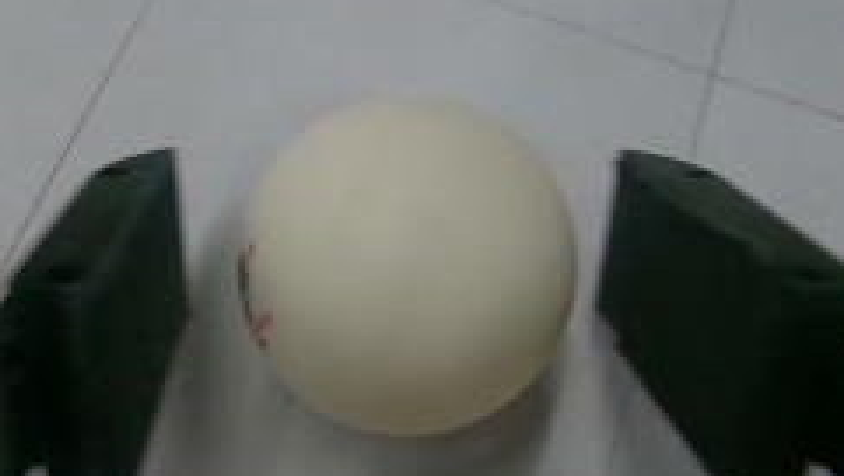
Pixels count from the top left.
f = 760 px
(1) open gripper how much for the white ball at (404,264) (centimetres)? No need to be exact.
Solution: about 4 cm
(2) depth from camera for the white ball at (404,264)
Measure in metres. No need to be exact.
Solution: about 0.08 m
